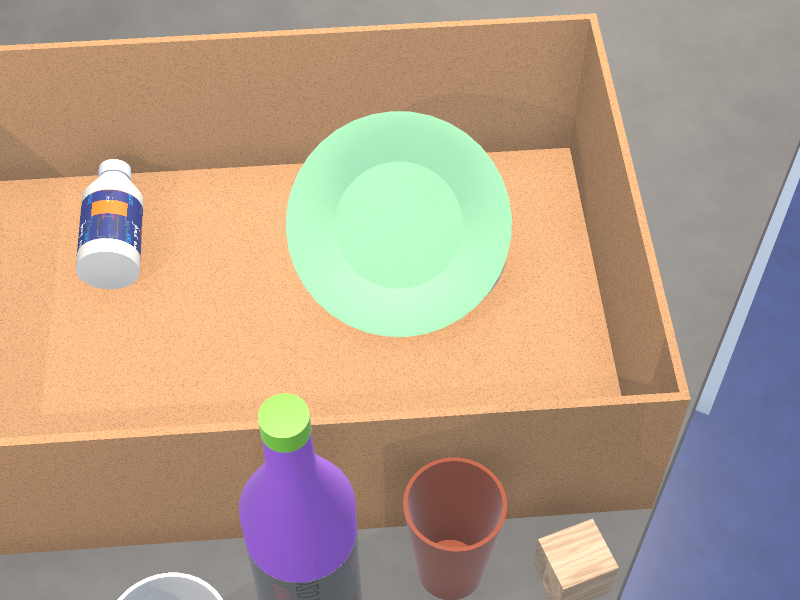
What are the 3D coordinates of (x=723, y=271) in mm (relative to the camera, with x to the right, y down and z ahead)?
(298, -26, 1172)

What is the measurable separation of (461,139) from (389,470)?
32.3cm

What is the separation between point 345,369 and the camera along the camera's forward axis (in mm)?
1106

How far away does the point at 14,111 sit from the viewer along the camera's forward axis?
115.9cm

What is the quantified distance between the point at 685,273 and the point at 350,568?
0.474 m

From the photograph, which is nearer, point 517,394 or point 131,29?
point 517,394

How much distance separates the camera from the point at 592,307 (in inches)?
45.06

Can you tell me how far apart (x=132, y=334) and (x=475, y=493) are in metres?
0.362

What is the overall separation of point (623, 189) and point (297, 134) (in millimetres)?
339

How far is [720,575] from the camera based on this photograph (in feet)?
6.446

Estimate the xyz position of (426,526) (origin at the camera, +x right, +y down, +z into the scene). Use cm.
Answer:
(2.0, 17.5, 98.1)

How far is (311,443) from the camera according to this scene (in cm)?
75.7

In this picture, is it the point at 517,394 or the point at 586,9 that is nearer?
the point at 517,394

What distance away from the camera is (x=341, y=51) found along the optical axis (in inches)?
44.51

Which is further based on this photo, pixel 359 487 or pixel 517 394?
pixel 517 394

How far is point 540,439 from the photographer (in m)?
0.923

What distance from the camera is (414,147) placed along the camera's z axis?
112.1 cm
